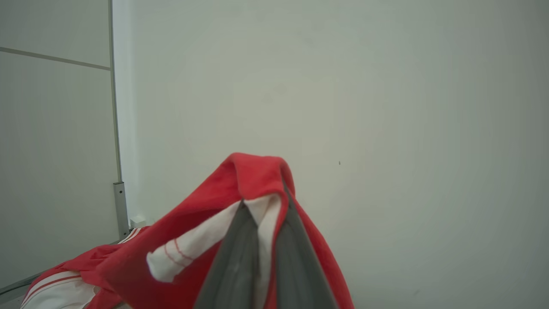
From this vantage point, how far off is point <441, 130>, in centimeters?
about 36.3 cm

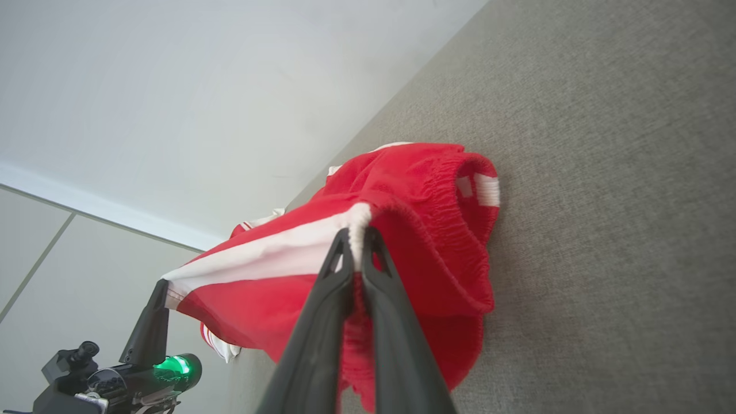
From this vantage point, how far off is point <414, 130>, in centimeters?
about 26.6 cm

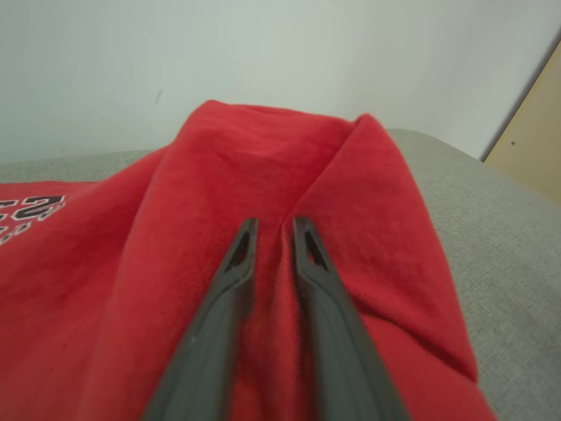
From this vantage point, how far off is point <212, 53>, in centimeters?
about 41.6 cm

